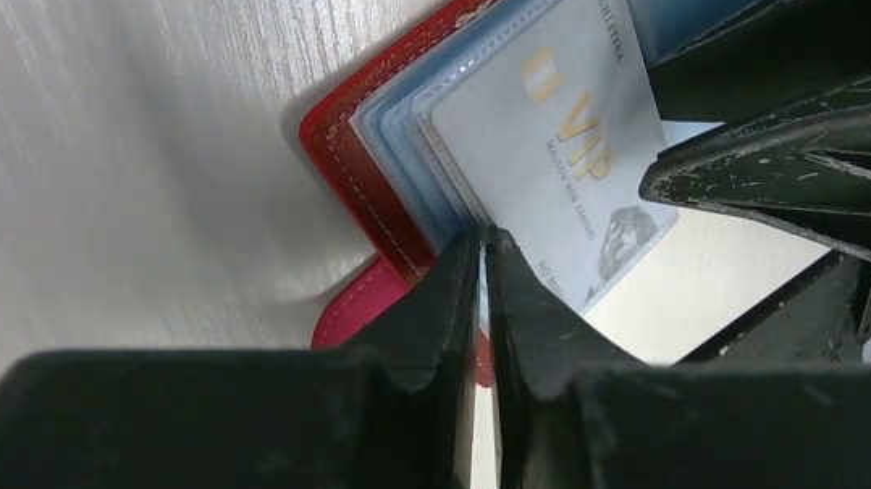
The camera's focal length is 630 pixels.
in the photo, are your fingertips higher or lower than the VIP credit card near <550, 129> lower
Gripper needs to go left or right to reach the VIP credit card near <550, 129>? right
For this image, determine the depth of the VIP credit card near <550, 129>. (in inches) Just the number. 5.7
